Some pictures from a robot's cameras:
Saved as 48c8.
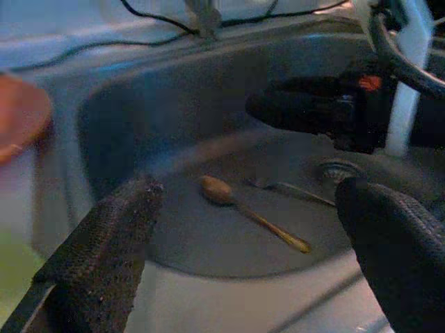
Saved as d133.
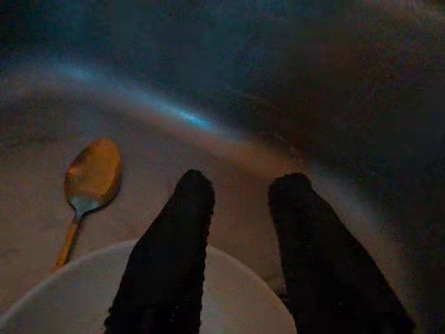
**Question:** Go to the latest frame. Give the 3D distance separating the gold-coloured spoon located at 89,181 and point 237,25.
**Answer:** 17.0 cm

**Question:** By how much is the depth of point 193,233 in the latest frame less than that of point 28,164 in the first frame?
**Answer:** 16.1 cm

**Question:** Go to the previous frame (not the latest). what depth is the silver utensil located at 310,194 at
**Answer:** 44.9 cm

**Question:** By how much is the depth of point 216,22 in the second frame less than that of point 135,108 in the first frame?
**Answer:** 18.7 cm

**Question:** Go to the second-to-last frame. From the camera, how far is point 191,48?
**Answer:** 44.4 cm

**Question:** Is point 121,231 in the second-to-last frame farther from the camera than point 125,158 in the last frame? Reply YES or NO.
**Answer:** NO

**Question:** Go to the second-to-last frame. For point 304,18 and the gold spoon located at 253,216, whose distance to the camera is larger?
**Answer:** point 304,18

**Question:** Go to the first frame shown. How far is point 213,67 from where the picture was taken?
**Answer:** 45.2 cm

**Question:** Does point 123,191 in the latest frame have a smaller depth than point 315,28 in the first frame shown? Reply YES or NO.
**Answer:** YES

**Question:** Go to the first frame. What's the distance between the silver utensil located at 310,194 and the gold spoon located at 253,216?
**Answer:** 10.3 cm

